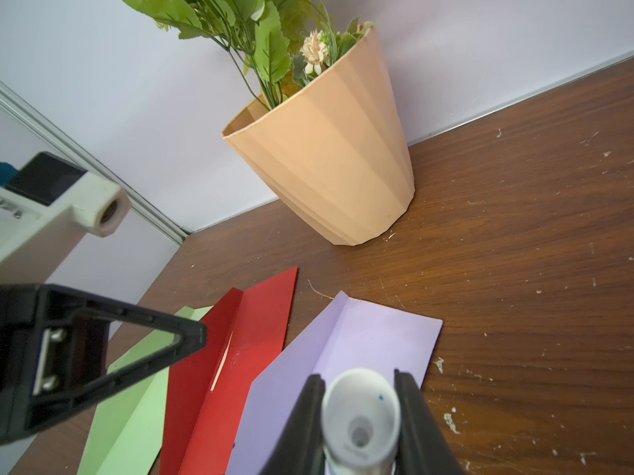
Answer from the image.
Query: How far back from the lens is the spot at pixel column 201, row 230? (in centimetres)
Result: approx. 84.0 centimetres
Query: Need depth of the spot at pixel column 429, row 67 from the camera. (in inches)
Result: approx. 14.9 inches
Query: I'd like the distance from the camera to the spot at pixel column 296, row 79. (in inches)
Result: approx. 11.8 inches
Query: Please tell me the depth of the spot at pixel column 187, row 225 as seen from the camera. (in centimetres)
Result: approx. 82.9 centimetres
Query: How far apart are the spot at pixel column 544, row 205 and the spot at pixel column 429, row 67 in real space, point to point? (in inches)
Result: approx. 10.0 inches
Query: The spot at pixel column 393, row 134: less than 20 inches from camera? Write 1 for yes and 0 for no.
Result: 1
